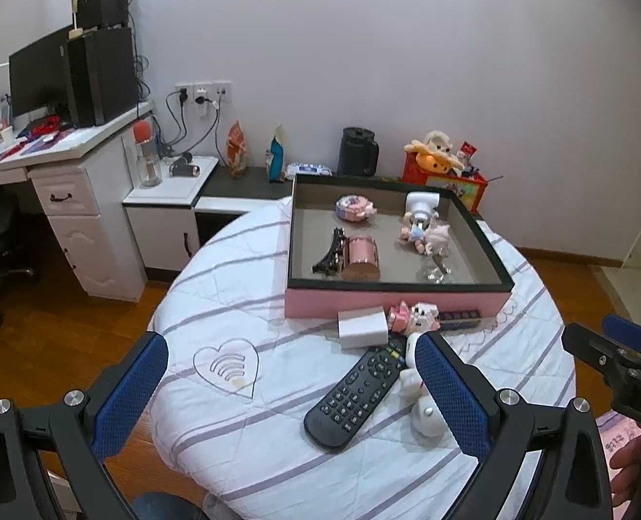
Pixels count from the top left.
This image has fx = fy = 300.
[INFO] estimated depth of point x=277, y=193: 1.115 m
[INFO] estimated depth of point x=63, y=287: 1.093 m
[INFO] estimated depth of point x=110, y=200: 0.855 m
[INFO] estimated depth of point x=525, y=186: 1.345 m
